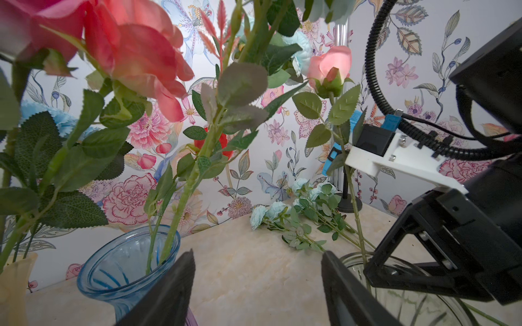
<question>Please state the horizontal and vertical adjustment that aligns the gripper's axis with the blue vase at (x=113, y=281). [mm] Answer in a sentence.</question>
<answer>To line the gripper up with the blue vase at (x=113, y=281) in its own frame, it should move 169 mm left and 127 mm down.</answer>
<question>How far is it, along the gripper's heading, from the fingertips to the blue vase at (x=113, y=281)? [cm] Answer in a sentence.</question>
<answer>In the gripper's forward direction, the gap from the tips to the blue vase at (x=113, y=281) measures 6.7 cm.</answer>
